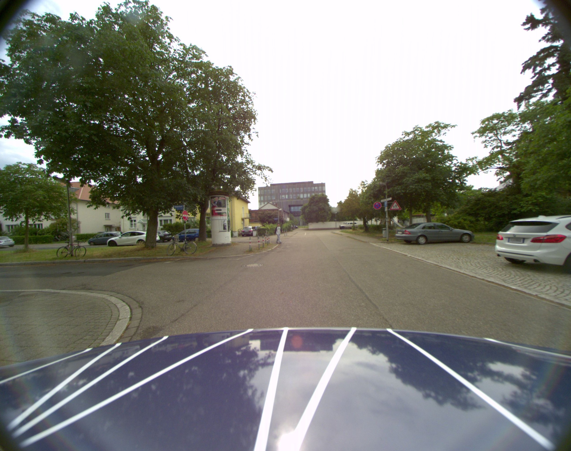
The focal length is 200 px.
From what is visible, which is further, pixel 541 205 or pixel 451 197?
pixel 541 205

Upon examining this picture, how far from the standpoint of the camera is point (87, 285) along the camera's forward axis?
20.5 feet

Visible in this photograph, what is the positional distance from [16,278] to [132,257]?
4098mm

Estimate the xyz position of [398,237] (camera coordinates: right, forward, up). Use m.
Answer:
(7.69, 13.81, -0.70)

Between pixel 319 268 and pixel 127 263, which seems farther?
pixel 127 263

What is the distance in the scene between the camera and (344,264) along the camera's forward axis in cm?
797

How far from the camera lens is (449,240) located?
41.7ft

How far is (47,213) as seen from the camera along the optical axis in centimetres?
1577

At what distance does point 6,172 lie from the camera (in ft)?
47.0

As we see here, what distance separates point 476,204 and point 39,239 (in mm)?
57050

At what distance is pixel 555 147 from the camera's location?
9.51m

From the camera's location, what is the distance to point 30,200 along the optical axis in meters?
14.5

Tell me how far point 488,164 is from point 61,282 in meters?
29.9

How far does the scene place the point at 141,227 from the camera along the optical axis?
3350 centimetres

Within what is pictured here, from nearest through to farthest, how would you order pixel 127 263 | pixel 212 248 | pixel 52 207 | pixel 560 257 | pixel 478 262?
pixel 560 257 < pixel 478 262 < pixel 127 263 < pixel 212 248 < pixel 52 207

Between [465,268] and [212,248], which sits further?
[212,248]

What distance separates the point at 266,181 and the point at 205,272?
40.5 ft

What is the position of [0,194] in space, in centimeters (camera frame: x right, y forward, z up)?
(-2023, 1416, 237)

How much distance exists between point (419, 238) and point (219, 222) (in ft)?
44.3

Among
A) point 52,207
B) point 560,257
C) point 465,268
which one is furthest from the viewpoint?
point 52,207

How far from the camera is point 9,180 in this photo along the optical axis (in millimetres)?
13793

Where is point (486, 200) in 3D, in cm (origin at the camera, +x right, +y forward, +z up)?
(1941, 1948, 264)

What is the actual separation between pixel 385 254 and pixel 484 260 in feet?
12.5
